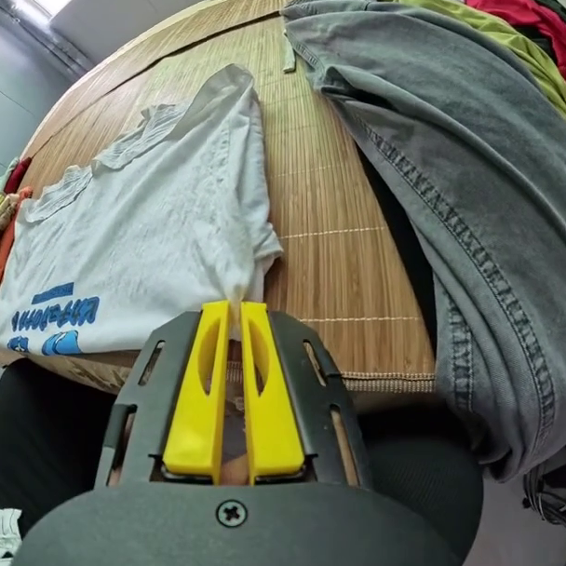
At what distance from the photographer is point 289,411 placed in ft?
0.228

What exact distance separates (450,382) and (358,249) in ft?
0.351

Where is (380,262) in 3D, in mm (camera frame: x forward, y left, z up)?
(180, -69, 16)

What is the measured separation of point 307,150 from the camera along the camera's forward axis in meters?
0.240

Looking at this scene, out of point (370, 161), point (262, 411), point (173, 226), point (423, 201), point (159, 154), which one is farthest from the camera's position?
point (159, 154)

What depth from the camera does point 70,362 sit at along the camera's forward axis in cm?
25.3

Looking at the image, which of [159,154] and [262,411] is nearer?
[262,411]

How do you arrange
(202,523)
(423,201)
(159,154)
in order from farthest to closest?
1. (159,154)
2. (423,201)
3. (202,523)

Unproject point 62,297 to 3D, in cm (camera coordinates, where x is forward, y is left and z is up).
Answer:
(25.9, 28.4, -1.1)

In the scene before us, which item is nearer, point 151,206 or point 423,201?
point 423,201

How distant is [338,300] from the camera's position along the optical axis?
0.178m

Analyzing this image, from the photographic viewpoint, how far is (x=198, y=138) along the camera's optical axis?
27.5 cm

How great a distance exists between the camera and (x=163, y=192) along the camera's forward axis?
10.59 inches

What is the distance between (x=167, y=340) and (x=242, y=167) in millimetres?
180

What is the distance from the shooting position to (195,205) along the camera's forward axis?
23.7 cm

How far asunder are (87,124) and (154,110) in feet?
1.383

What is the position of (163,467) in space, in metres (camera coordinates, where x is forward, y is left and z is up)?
(0.051, 0.029, -0.047)

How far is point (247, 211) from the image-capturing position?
20.0cm

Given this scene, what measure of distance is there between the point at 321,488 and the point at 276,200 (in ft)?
0.708

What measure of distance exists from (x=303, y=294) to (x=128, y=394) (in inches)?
5.47

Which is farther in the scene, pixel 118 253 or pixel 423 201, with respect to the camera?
pixel 118 253

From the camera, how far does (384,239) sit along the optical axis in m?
0.185

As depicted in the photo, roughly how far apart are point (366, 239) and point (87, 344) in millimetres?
270
